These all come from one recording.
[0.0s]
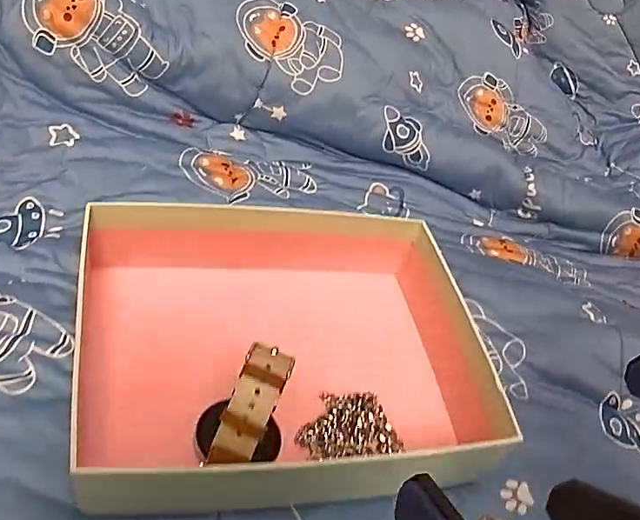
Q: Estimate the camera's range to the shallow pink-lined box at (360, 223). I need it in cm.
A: 31.5 cm
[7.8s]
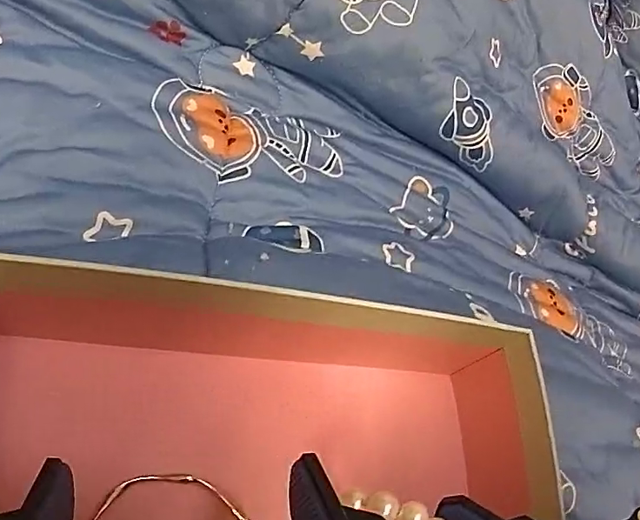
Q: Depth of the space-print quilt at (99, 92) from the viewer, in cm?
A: 24.0 cm
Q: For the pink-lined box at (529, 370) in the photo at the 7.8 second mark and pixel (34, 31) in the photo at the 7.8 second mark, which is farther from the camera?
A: pixel (34, 31) in the photo at the 7.8 second mark
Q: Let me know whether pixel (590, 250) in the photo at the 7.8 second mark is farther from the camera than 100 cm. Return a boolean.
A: false
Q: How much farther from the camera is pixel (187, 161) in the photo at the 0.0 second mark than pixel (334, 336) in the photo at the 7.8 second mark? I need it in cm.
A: 25.3 cm
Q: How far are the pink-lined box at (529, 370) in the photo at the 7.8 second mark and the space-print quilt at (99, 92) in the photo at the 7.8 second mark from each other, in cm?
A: 23.1 cm
